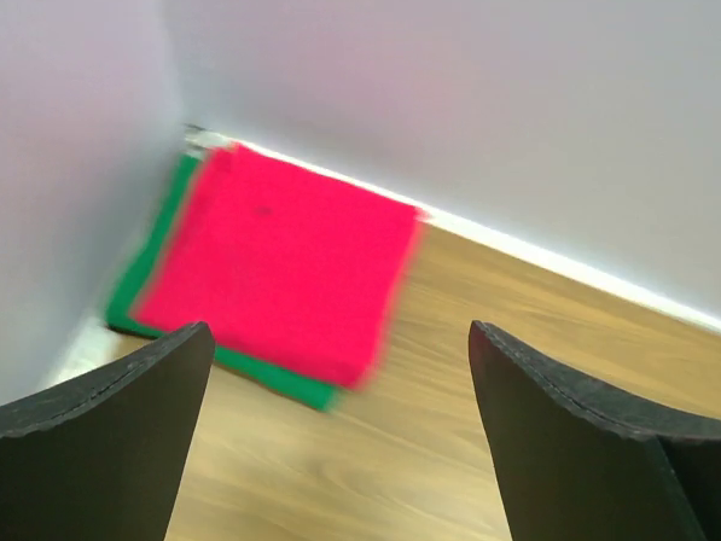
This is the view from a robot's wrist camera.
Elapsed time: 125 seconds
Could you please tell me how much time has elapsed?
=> 125 seconds
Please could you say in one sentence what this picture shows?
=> It shows a red cloth and a green cloth stacked in the corner of a room, seen between two dark gripper fingers.
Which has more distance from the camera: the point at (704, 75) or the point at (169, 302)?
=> The point at (169, 302).
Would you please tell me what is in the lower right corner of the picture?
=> It is a dark gripper finger.
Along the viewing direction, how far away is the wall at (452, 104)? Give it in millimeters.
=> Around 461 millimeters.
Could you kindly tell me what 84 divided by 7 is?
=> It is 12.
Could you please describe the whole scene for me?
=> A bright pinkish-red folded cloth lies on top of a green one on a wood-look floor, in a corner where two pale walls meet. Two dark gripper fingers reach in from the lower left and lower right.
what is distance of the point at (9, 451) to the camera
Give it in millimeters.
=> Around 64 millimeters.
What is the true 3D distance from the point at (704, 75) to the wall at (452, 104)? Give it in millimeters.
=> Around 201 millimeters.
